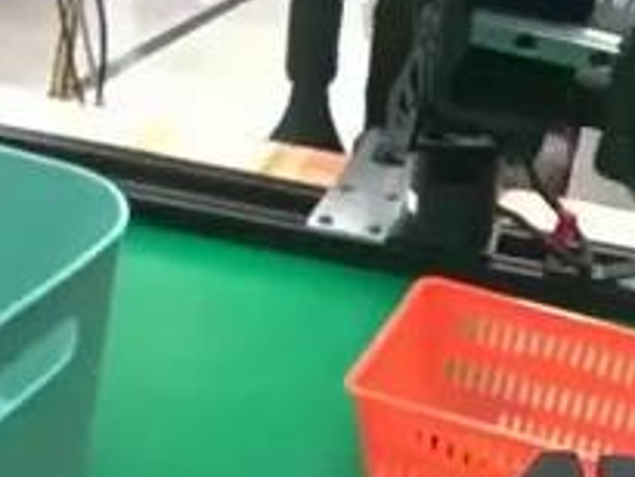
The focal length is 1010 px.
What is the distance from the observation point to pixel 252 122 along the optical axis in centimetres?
311.1

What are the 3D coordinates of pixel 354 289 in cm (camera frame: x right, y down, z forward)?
(2.4, 3.1, 59.8)

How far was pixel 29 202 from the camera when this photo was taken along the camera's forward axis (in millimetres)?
429

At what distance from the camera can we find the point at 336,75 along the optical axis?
2931mm

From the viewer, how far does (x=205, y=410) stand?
1.576 feet

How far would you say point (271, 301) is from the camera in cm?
57.6

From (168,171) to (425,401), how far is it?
0.28 m

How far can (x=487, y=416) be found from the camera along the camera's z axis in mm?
489

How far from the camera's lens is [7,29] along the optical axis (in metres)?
3.57

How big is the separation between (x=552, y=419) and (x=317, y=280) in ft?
0.58

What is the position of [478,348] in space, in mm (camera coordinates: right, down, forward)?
(81, 55, 494)

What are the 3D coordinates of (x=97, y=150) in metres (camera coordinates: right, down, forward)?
(-0.141, -0.056, 0.709)

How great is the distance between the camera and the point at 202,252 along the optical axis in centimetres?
62.3

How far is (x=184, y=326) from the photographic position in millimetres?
545

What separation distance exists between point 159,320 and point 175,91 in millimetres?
2806
